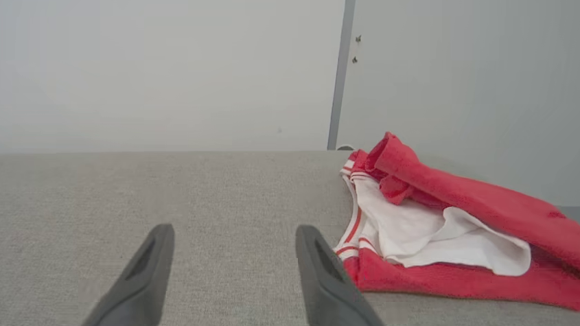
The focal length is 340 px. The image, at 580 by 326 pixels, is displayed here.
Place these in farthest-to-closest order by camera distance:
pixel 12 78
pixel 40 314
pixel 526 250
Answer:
pixel 12 78 → pixel 526 250 → pixel 40 314

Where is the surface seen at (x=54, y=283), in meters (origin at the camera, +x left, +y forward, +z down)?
(0.180, 0.226, 0.092)

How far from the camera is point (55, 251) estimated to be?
255 mm

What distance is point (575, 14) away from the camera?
75.9cm

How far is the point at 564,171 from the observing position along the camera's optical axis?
910 millimetres

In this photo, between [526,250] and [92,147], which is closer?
[526,250]

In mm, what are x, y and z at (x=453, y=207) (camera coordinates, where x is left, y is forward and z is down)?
(-129, 293, 37)

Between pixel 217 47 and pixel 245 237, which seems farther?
pixel 217 47

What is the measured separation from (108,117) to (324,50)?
440 mm

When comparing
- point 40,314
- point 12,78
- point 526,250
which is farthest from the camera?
point 12,78

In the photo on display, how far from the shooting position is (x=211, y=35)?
621mm

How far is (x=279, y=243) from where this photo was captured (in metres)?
0.294

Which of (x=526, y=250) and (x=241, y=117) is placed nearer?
(x=526, y=250)

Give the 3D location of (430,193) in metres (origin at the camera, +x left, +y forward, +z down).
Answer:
(-0.113, 0.299, 0.026)

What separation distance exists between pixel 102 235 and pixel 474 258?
12.05 inches

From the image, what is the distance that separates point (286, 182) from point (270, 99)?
1.061ft

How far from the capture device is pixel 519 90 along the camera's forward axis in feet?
2.653

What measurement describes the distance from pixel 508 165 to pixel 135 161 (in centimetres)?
84.7

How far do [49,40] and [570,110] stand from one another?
3.557 ft

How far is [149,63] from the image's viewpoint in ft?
2.045

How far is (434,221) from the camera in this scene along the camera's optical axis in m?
0.304

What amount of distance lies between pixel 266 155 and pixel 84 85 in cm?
41.4

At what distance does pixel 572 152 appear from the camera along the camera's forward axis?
0.891 meters
